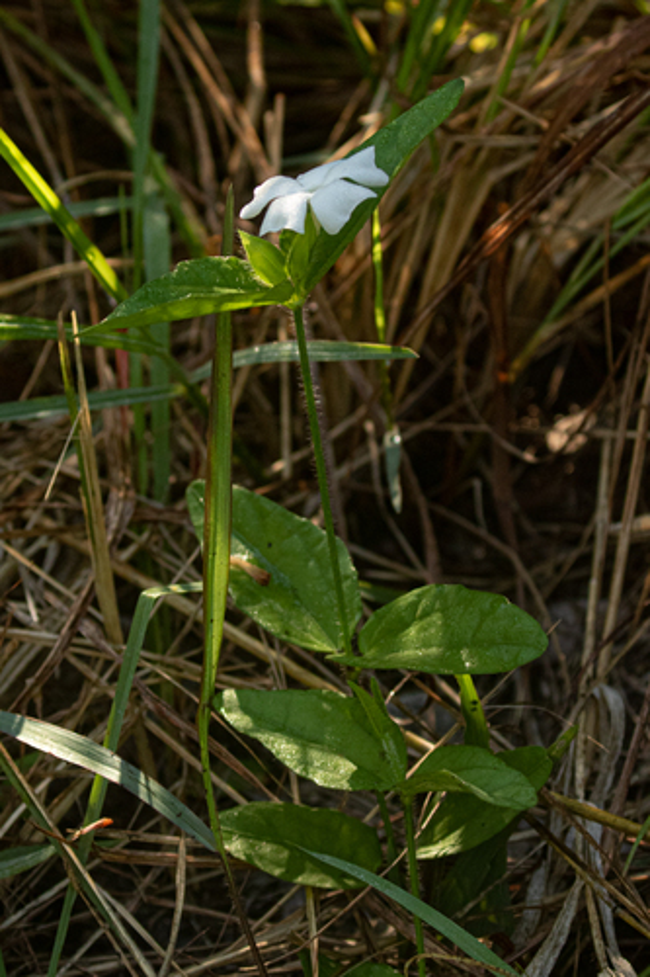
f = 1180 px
which one closer to camera, the white flower or the leaf pair at pixel (391, 628)?
Answer: the white flower
How long does the white flower measure from end to end? (Unit: millimeters)
Answer: 35 mm
Give the 3D distance separating the leaf pair at pixel (391, 628) and the green leaf at pixel (449, 634). (Unit: millimeters)
Answer: 19 mm
Quick one: the green leaf at pixel (449, 634) or the leaf pair at pixel (391, 628), which is bigger?
Answer: the leaf pair
How wide is the green leaf at pixel (449, 634), so I know how far to open the claw? (Unit: millimeters)
Answer: 23 mm
